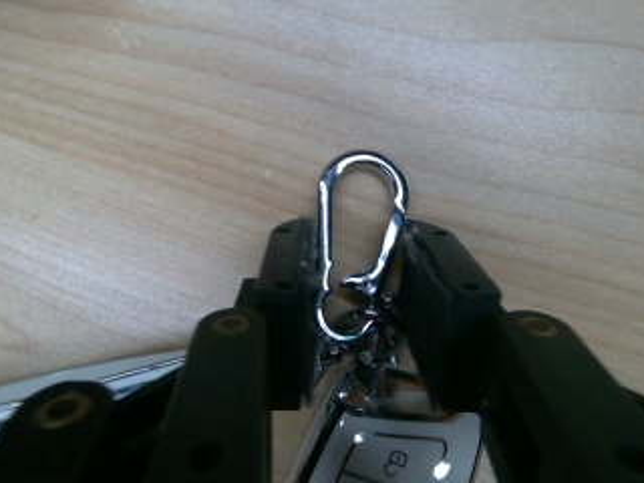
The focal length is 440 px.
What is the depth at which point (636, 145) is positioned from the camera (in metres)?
0.109

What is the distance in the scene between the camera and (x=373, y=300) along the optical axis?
0.091m

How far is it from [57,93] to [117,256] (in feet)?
0.141

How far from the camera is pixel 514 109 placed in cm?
10.8

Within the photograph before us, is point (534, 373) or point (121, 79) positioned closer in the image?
point (534, 373)

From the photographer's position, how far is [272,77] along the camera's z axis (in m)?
0.108

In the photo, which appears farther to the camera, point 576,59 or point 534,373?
point 576,59

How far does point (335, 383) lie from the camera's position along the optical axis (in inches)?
3.62

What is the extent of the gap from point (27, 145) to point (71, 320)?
45 millimetres

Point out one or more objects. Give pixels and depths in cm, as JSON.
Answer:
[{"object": "car key fob", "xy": [399, 453], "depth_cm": 8.8}, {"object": "silver carabiner", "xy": [359, 236], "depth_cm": 10.5}]

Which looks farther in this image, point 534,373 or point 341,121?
point 341,121

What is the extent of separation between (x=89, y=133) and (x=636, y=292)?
0.143 m

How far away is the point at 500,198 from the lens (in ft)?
0.358

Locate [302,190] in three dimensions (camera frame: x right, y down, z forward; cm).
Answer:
(-0.5, -1.3, 10.9)

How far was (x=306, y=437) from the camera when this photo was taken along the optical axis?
108mm

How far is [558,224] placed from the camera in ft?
0.359

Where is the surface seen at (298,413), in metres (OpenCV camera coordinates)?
(-0.006, 0.043, 0.108)
